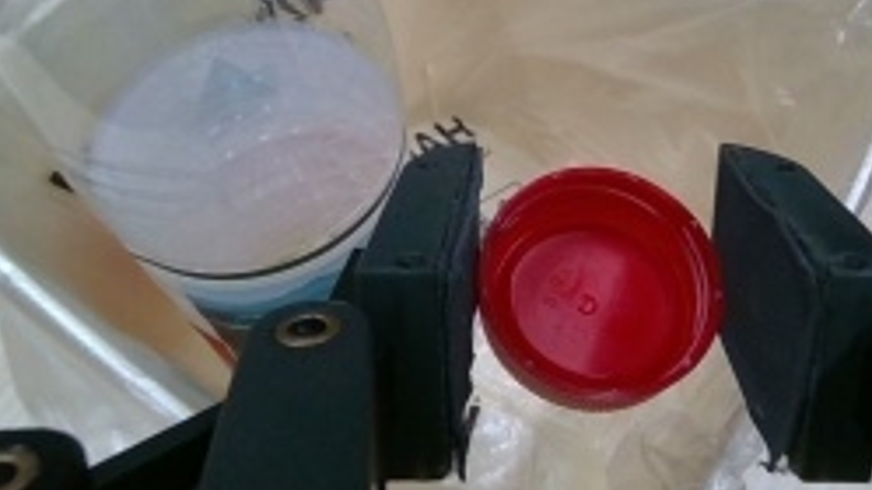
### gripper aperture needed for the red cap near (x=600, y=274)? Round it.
3 cm.

